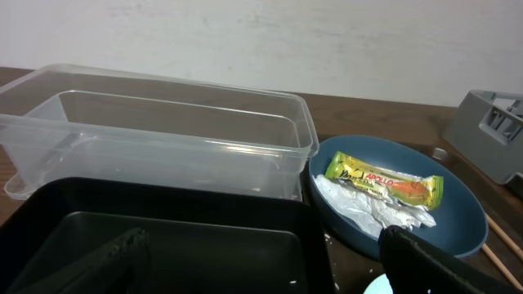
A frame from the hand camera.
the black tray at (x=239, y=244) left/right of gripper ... left
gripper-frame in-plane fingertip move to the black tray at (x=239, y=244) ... 2.4 centimetres left and 13.5 centimetres down
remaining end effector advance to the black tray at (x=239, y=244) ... 12.7 centimetres
